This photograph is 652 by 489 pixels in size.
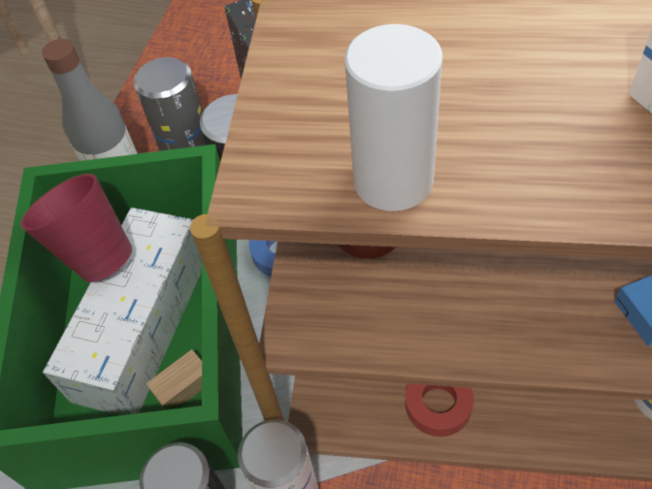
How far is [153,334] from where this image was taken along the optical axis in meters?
0.721

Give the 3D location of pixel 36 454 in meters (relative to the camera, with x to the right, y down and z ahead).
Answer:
(-0.241, 0.175, 0.611)

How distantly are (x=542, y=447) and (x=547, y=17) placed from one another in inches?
15.21

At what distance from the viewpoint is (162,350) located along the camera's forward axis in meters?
0.749

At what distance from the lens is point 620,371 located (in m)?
0.515

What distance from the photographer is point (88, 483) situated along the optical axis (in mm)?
682

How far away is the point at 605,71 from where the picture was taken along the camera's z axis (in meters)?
0.439

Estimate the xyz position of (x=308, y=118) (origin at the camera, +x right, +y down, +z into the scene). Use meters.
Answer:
(-0.011, -0.075, 0.435)

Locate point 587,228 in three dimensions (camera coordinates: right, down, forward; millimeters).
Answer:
(134, -8, 376)

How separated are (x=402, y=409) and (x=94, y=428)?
0.278 metres

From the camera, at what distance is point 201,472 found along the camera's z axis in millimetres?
551

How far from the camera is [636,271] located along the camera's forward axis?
560 millimetres

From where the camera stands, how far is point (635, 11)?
0.468 meters

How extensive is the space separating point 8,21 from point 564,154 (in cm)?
186.0

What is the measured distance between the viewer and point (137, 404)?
71.4 cm
